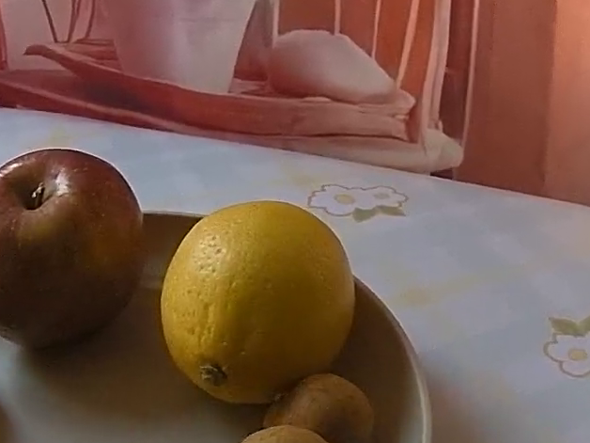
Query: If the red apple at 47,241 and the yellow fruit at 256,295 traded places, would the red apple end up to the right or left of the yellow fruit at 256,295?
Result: right
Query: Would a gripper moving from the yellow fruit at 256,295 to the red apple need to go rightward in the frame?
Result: no
